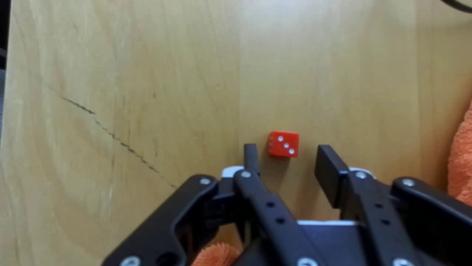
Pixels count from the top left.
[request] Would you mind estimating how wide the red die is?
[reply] Best guess: 19 mm.
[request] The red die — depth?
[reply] That's 164 mm.
